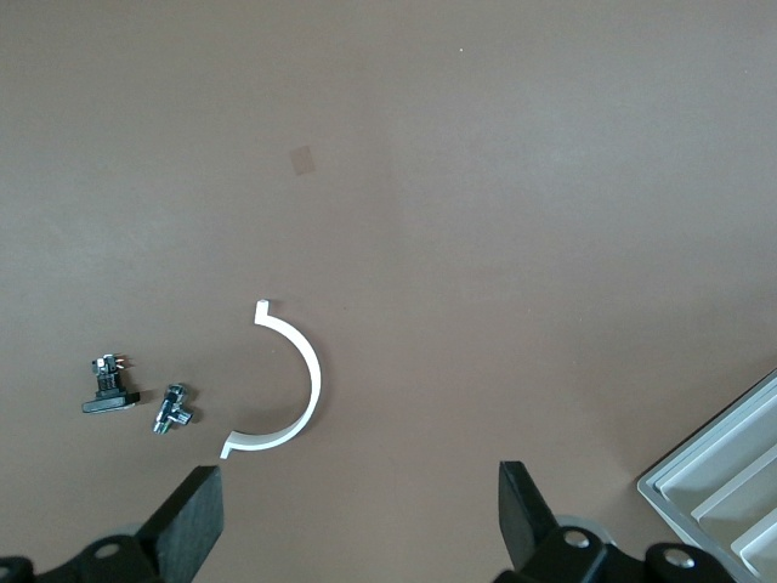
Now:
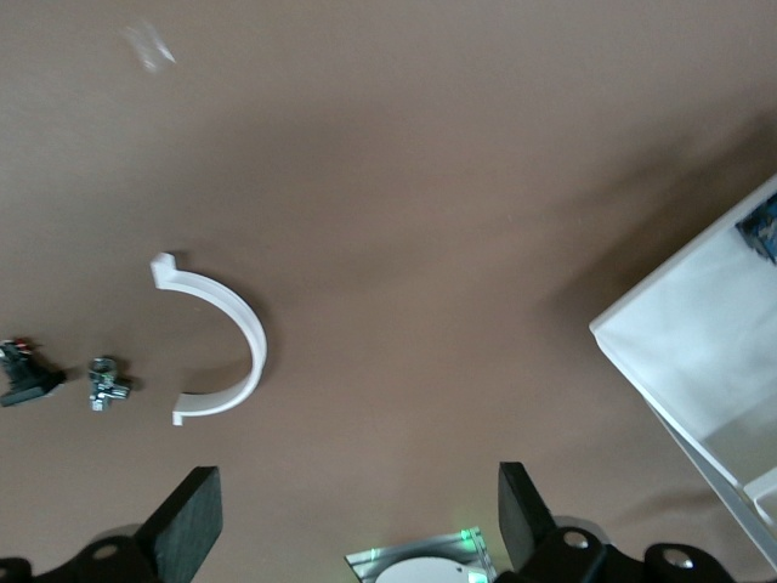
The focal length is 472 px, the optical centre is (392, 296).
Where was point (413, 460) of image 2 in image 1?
[424, 541]
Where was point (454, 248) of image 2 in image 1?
[486, 329]
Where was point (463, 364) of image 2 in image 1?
[482, 439]
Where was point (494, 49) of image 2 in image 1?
[526, 193]
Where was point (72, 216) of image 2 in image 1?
[205, 261]
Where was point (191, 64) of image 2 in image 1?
[327, 173]
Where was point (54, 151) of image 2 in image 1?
[214, 213]
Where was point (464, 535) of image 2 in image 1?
out of view
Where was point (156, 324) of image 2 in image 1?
[234, 360]
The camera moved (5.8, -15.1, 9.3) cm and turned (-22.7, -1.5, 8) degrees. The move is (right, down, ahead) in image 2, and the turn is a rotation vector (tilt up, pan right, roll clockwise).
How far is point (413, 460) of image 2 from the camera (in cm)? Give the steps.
In image 1: (424, 541)
Lens distortion: small
Corrected for the turn = (424, 541) rotated by (22.7, 1.5, -8) degrees = (450, 329)
Shift in y = 329 - 460 = -131 px
Pixels from centre = 329 - 296 = 33 px
Depth = (focal length · move down - pixels from centre · move ahead) / shift = (472 · (-15.1) - 33 · 9.3) / (-131) = (-7127.2 - 306.9) / (-131) = -7434.1 / (-131) = 56.7 cm
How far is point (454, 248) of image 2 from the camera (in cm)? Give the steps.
In image 1: (486, 329)
Lens distortion: small
Corrected for the turn = (486, 329) rotated by (22.7, 1.5, -8) degrees = (495, 121)
Shift in y = 121 - 248 = -127 px
Pixels from centre = 121 - 296 = -175 px
Depth = (focal length · move down - pixels from centre · move ahead) / shift = (472 · (-15.1) - (-175) · 9.3) / (-127) = (-7127.2 - (-1627.5)) / (-127) = -5499.7 / (-127) = 43.3 cm
